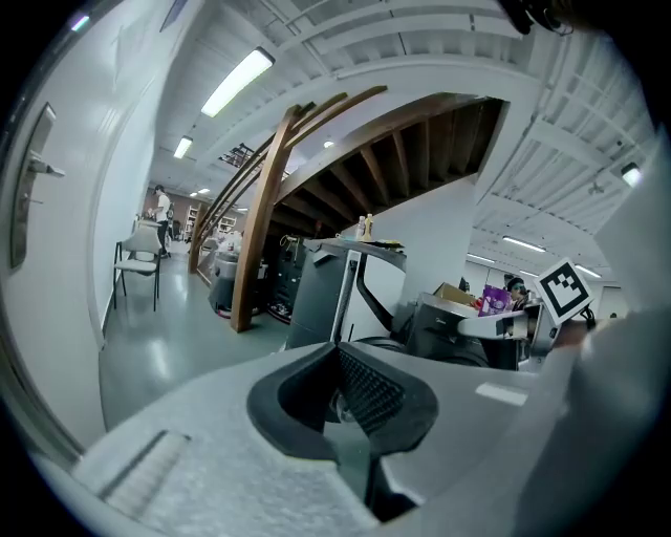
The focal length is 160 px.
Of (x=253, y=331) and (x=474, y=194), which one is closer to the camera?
(x=253, y=331)

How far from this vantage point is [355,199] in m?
1.71

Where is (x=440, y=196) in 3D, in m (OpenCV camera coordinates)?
(1.438, -0.959, 1.816)

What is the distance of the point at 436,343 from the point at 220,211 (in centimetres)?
274.9

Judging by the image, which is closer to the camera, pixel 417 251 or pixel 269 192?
pixel 269 192

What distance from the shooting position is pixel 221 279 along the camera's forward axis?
1.48 metres

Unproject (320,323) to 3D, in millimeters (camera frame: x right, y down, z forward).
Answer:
(-93, 360, 976)

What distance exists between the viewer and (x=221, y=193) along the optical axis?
1.85 meters

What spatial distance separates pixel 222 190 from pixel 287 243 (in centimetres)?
128.9

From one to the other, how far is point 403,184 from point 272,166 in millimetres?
1406

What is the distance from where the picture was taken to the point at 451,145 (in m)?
1.08

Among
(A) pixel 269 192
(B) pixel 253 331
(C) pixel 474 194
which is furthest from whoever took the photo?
(C) pixel 474 194

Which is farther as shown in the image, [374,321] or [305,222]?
[305,222]

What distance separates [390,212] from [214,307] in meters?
2.56

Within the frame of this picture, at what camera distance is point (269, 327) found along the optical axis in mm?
1624

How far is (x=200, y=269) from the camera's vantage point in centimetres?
237.8

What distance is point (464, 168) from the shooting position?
141.6 centimetres

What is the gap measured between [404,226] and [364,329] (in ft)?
5.45

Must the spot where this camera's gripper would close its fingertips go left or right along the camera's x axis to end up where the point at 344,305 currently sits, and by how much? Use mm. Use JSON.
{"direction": "right", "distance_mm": 49}

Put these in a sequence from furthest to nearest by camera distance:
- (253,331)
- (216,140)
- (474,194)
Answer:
(216,140), (474,194), (253,331)

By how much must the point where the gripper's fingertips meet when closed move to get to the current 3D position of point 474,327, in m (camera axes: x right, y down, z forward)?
(0.184, 0.030, 0.059)

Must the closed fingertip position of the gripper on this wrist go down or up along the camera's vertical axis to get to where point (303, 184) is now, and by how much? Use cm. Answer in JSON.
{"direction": "up", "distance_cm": 75.6}

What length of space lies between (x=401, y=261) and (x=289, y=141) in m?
1.43

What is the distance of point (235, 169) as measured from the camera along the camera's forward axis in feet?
12.15

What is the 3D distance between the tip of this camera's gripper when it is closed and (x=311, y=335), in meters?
0.98

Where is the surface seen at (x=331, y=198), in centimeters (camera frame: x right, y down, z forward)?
(-3.3, -74.9, 165.1)

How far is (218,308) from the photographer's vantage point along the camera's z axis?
1.52 meters
